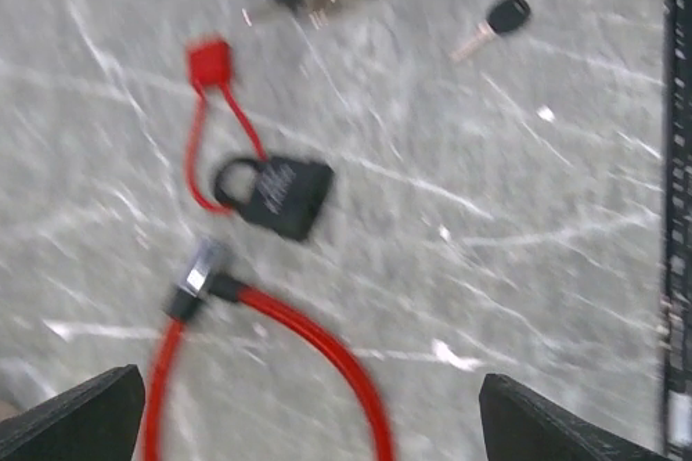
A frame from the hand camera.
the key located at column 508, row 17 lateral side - Right.
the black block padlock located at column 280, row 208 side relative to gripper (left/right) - Left.
